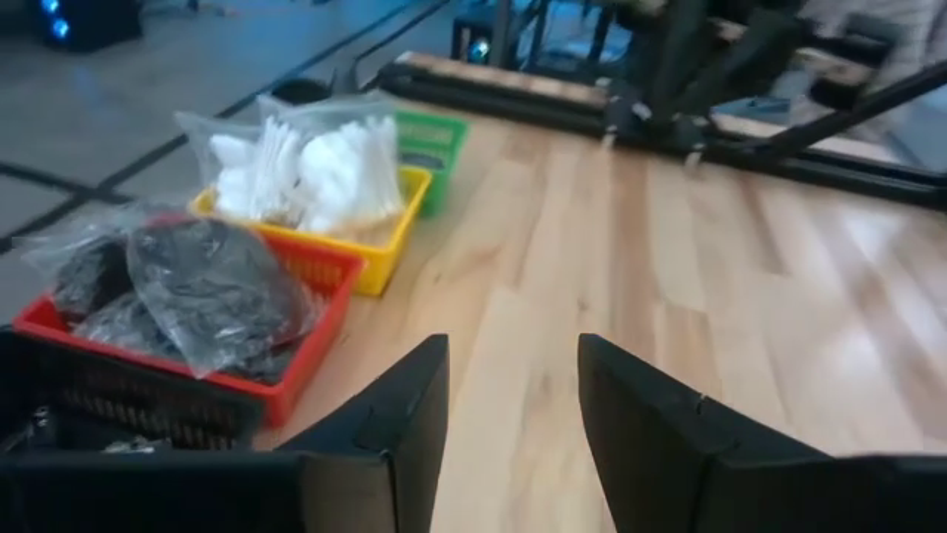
the yellow tray at pixel (x=379, y=256) sideways distance from gripper	77 mm left
the red tray at pixel (x=327, y=268) lateral position vs fingertips	112 mm left
the red tray at pixel (x=327, y=268) ahead of fingertips along the approach axis	208 mm
remaining TCP advance to the yellow tray at pixel (x=379, y=256)	213 mm
